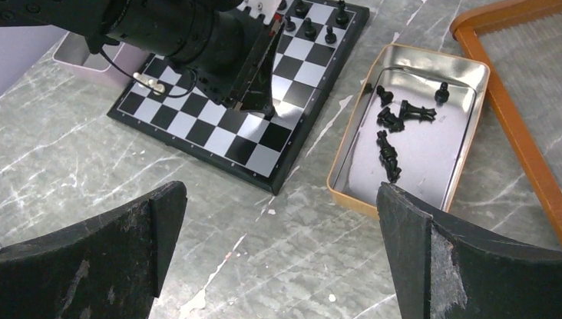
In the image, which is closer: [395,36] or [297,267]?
[297,267]

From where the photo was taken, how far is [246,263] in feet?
1.23

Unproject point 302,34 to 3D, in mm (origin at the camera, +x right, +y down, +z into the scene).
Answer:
(29, -171, 451)

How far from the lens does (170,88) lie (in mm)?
470

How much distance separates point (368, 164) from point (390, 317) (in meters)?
0.16

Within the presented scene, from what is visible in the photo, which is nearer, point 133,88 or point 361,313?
point 361,313

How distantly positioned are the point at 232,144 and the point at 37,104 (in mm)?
366

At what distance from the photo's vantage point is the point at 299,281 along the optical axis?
0.35m

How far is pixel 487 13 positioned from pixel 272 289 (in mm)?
399

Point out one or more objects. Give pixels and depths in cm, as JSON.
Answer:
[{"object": "board", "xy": [193, 114], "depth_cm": 44.4}, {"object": "open metal tin", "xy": [431, 170], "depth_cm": 36.0}]

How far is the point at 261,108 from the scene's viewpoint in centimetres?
38.1

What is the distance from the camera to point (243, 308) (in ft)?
1.17

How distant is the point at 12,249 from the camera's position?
0.08 meters

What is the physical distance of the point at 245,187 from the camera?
408 millimetres

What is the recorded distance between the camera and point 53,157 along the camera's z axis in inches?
19.58

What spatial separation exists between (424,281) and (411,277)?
11mm

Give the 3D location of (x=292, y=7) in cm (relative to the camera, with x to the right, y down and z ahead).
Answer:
(1.7, -22.0, 47.5)

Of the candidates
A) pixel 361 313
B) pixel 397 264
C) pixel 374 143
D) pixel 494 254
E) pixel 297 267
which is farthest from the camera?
pixel 374 143
